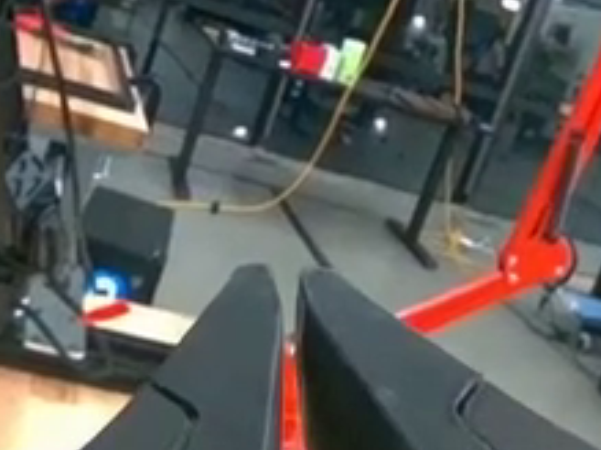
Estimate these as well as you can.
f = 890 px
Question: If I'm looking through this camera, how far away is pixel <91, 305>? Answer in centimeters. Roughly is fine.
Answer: 78

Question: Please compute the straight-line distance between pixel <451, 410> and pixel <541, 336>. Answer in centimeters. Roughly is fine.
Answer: 413

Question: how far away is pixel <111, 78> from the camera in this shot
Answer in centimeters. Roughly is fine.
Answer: 198

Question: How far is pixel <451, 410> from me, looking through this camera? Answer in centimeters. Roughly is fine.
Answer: 7

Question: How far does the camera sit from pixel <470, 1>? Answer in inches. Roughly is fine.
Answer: 186

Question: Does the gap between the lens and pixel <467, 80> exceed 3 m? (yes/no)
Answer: Yes

